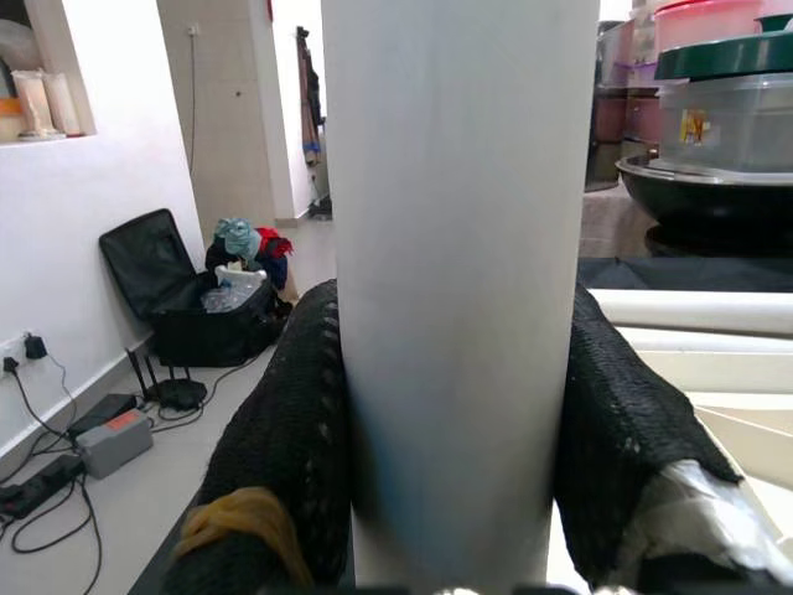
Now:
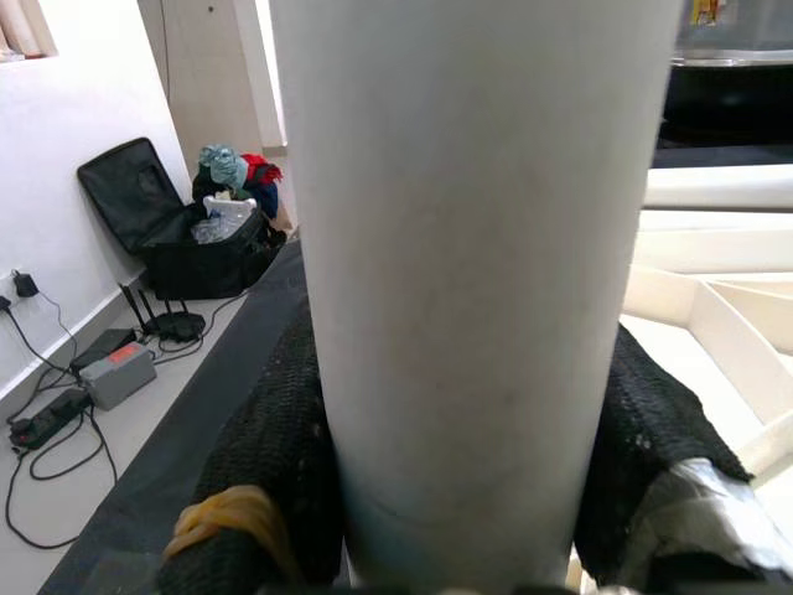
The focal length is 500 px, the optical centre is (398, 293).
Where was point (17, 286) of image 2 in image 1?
[27, 348]
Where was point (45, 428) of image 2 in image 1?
[34, 495]
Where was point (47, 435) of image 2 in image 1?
[35, 504]
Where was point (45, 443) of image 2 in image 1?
[31, 512]
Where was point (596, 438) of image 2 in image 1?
on the gripper
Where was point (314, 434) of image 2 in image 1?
on the gripper
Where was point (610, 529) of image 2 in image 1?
on the gripper
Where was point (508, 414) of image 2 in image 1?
out of view
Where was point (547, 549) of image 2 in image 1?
on the gripper
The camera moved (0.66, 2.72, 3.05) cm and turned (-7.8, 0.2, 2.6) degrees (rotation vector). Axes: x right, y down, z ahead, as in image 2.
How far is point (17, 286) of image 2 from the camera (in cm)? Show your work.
Match in image 1: (27, 348)
Lens distortion: small
Without the rotation = (27, 348) rotated by (7.8, -0.2, -2.6) degrees = (29, 296)
Parallax in x = 29 - 17 = 12 px
Pixels from centre = 29 - 398 = -369 px
Depth = (focal length * move right - pixels from centre * move ahead) / parallax = (500 * 0.66 - (-369) * 3.05) / 12 = (330 - (-1125.45)) / 12 = 1455.45 / 12 = 121.3 cm
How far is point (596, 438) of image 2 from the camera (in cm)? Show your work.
Match in image 1: it moves with the camera, so can't triangulate
Depth ≈ 6.3 cm
